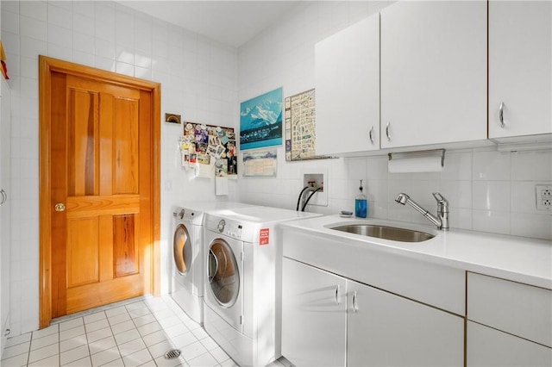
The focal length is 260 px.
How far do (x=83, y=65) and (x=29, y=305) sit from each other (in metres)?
1.99

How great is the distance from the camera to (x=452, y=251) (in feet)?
3.38

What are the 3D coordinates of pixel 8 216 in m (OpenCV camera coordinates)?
(-1.94, 0.24, 1.88)

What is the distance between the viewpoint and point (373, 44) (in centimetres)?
146

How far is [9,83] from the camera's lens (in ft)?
6.33

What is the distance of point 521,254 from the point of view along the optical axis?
39.1 inches

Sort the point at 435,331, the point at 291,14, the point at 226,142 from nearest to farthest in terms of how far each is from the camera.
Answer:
the point at 435,331, the point at 291,14, the point at 226,142

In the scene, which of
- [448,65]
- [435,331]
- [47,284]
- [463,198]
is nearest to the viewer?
[435,331]

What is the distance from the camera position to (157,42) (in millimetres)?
2627

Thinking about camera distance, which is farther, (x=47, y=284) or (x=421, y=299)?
(x=47, y=284)

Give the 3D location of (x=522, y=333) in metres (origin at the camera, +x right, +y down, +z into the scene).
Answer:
(0.77, 0.47, 0.82)

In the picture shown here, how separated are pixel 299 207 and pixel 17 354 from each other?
7.38 ft

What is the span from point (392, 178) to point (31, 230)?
2.72m

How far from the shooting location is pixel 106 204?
2.43 meters

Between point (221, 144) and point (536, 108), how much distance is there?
104 inches

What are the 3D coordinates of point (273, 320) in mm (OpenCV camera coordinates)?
(-14, 878, 1673)

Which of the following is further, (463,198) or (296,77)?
(296,77)

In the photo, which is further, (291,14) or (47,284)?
(291,14)

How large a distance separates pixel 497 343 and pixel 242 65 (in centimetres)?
321

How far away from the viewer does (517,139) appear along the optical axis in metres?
1.11

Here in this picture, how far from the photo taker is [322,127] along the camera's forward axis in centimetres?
176

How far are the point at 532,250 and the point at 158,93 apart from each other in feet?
9.76

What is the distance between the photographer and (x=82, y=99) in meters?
2.31
